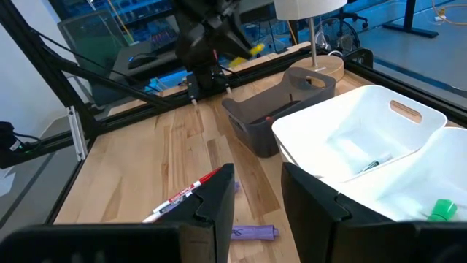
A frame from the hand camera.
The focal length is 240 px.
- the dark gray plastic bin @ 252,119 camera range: 21.0 inches
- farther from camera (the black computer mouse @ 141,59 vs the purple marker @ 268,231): the black computer mouse
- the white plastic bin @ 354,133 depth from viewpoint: 16.4 inches
